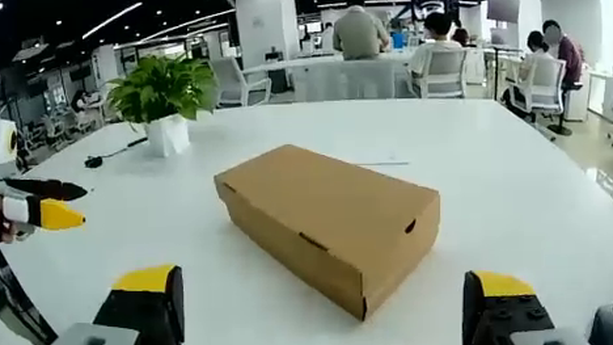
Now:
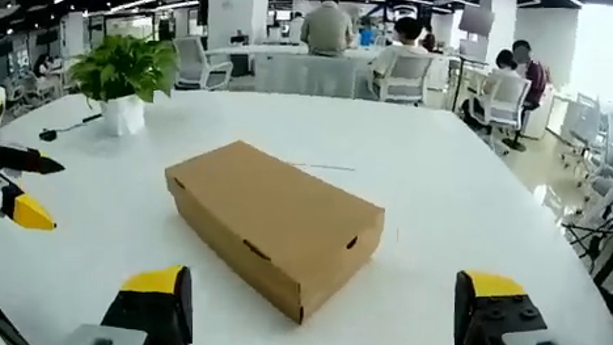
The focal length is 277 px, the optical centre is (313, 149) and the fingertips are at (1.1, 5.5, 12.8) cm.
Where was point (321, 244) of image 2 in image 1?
[379, 231]
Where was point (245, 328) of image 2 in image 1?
[304, 328]
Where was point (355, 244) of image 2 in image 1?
[414, 228]
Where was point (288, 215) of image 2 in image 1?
[343, 206]
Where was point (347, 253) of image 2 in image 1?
[406, 238]
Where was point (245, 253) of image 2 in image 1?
[302, 248]
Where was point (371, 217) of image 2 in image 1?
[426, 200]
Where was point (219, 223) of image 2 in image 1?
[272, 221]
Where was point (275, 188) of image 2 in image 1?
[327, 182]
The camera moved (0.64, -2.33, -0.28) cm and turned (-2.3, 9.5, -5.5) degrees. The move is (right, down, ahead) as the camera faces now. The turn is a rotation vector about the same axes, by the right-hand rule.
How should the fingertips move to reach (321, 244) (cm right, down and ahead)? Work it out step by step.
In image 1: (379, 231)
Lens distortion: small
Without the rotation = (379, 231) rotated by (2.3, -9.5, 5.5) degrees = (324, 221)
Parallax in y = 221 − 244 = -23 px
Pixels from centre = 221 − 149 = 72 px
Depth = (focal length × move down − pixels from centre × move ahead) ÷ parallax = (277 × (-2.33) − 72 × (-0.28)) ÷ (-23) = (-645.41 − (-20.16)) ÷ (-23) = -625.25 ÷ (-23) = 27.2 cm
Right of the camera ≈ 0.9 cm
Down from the camera ≈ 9.8 cm
Offset = (right, down, depth) − fingertips = (0.9, 9.8, 27.2) − (1.1, 5.5, 12.8) = (-0.2, 4.3, 14.4) cm
Between the fingers? no
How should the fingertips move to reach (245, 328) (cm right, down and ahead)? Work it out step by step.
In image 1: (304, 328)
Lens distortion: too large to triangulate
Depth by eye ≈ 25.9 cm
Right of the camera ≈ -7.7 cm
Down from the camera ≈ 20.3 cm
Offset = (right, down, depth) − fingertips = (-7.7, 20.3, 25.9) − (1.1, 5.5, 12.8) = (-8.8, 14.8, 13.1) cm
Between the fingers? no
